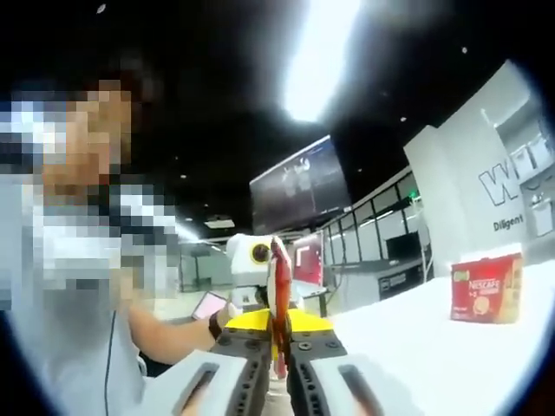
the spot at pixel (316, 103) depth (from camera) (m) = 1.61
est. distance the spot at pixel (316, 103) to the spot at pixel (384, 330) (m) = 1.99
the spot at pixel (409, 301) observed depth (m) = 0.61
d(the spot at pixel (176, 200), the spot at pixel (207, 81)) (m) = 2.70
